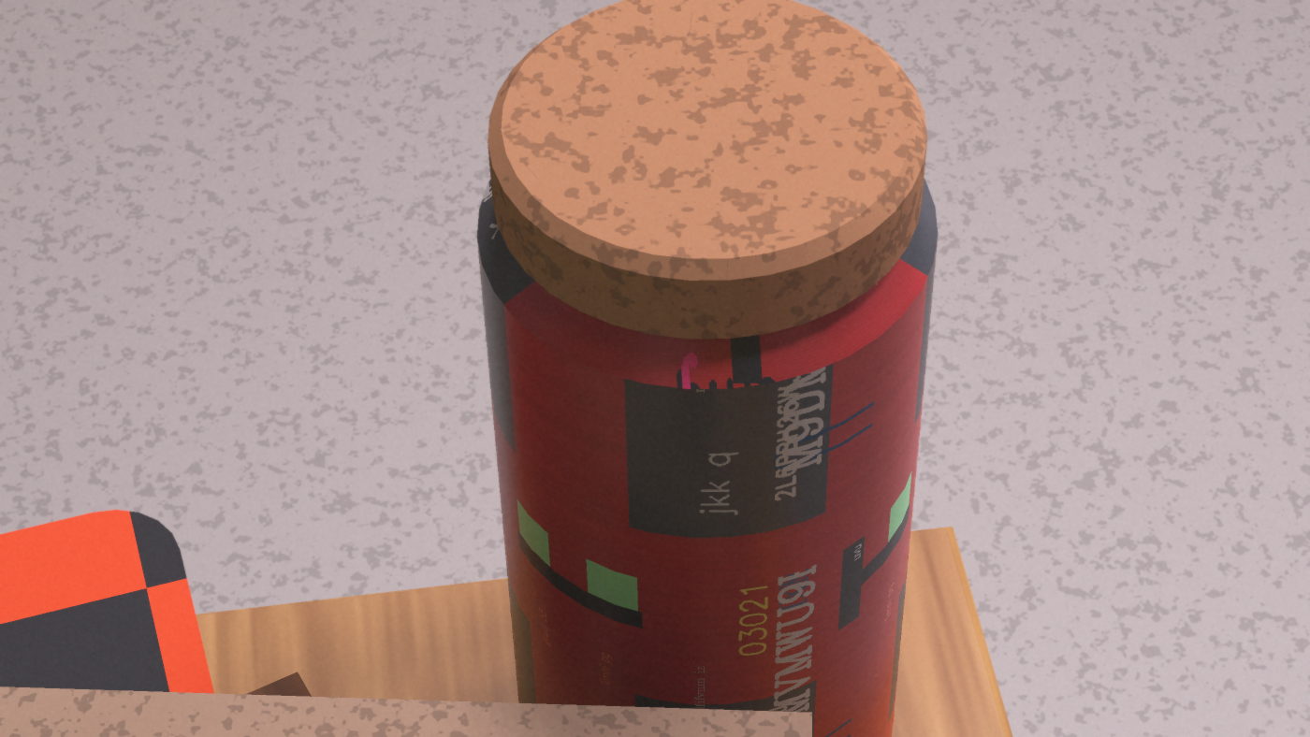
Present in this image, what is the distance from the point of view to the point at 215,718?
0.37m

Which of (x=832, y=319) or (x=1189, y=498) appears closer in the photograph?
(x=832, y=319)

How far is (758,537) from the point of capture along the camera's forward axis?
14.44 inches

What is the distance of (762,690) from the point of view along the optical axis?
1.293 ft

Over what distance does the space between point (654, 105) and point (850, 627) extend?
9.3cm

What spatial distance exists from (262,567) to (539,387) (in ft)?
3.65

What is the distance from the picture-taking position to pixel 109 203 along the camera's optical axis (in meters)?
1.66

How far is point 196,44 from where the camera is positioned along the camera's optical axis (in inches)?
69.76

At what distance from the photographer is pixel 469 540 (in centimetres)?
145.7

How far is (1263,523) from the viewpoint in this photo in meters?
1.46

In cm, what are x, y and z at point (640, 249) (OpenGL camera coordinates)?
(-0.2, 1.6, -33.3)

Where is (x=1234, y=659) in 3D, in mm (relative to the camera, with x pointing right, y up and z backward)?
(319, -160, -1390)

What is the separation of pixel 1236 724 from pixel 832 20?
1.06 m

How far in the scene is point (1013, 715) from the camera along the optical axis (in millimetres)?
1367

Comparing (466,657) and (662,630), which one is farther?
(466,657)

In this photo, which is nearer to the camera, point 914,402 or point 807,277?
point 807,277

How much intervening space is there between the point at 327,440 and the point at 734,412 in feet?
3.88
